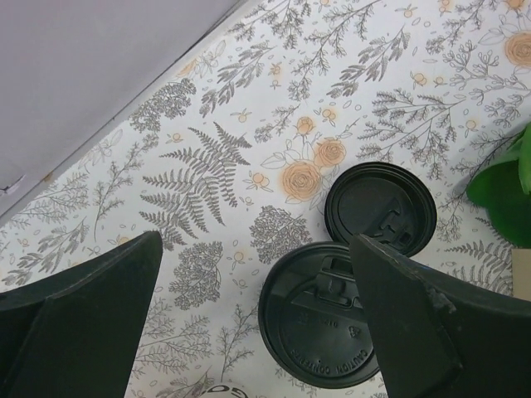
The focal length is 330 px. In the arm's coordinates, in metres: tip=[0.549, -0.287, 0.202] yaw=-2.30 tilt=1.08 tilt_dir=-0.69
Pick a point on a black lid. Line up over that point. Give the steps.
Black lid: at (377, 199)
Where the gripper would land: (273, 255)
Offset right in the image: about 0.096 m
Offset up in the image: about 0.048 m
Image right, in the arm's axes = (cos(yaw), sin(yaw)) = (cos(-2.30), sin(-2.30)) = (-0.666, -0.746)
Image up, in the arm's axes = (-sin(yaw), cos(yaw)) = (0.746, -0.666)
Move = offset right * image right + offset up * image up = 0.096 * (-0.666, -0.746) + 0.048 * (0.746, -0.666) = (-0.028, -0.104) m
Goal = tip + move = (0.549, -0.287) + (-0.028, -0.104) = (0.521, -0.391) m
Length of the move = sqrt((-0.028)^2 + (-0.104)^2) = 0.108 m
Already lined up (within 0.02 m)? 0.108 >= 0.02, so no
